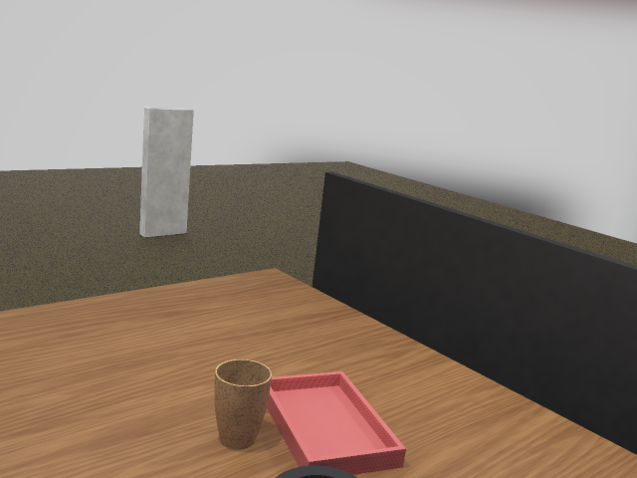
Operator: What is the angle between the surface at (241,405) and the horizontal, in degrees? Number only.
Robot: 86
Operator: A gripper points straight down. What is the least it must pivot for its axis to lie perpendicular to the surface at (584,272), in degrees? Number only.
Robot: 90
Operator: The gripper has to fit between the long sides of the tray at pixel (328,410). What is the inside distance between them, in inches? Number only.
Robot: 4.0
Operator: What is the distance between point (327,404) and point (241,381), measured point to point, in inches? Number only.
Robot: 5.1
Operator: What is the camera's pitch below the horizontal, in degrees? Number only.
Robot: 16
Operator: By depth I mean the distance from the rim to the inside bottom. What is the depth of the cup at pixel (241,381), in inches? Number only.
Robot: 3.1
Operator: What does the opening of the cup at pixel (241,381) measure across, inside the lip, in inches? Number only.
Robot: 2.3
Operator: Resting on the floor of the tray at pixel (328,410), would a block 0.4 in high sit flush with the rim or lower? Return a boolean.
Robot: True
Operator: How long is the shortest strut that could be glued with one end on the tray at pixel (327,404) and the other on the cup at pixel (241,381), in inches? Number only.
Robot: 1.0
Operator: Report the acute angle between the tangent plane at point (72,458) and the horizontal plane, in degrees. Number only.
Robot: 0
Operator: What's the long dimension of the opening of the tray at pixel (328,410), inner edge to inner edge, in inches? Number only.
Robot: 6.4
